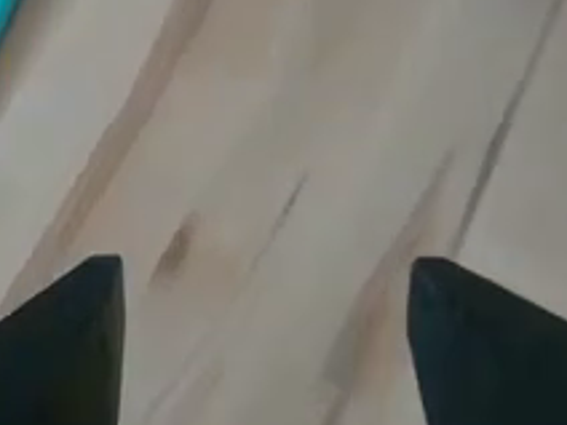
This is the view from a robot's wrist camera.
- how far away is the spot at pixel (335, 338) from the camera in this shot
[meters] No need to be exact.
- 0.28 m
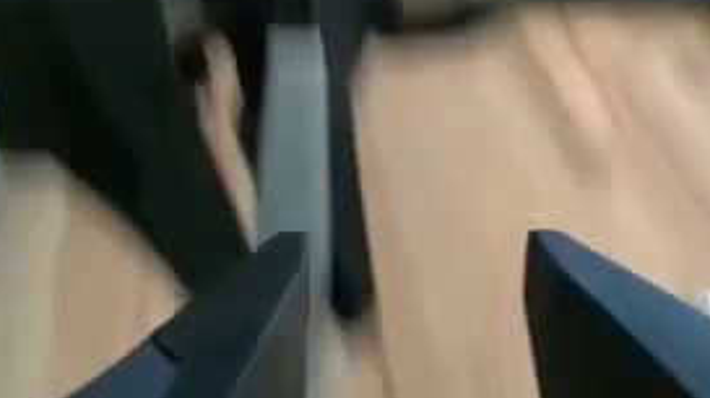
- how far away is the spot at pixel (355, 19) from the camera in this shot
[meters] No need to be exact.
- 0.17 m
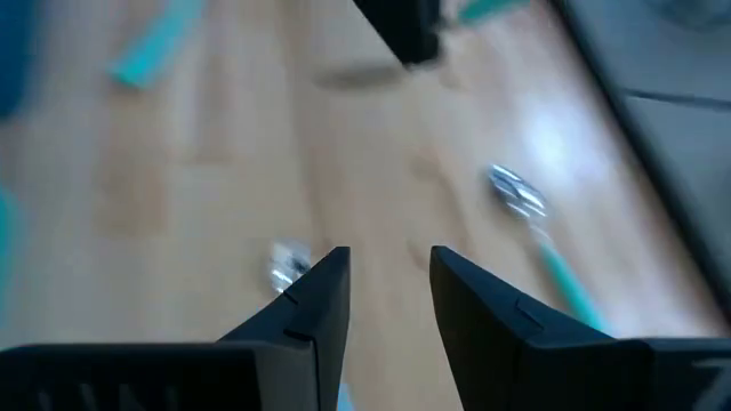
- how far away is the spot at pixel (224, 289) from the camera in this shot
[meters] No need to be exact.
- 0.23 m
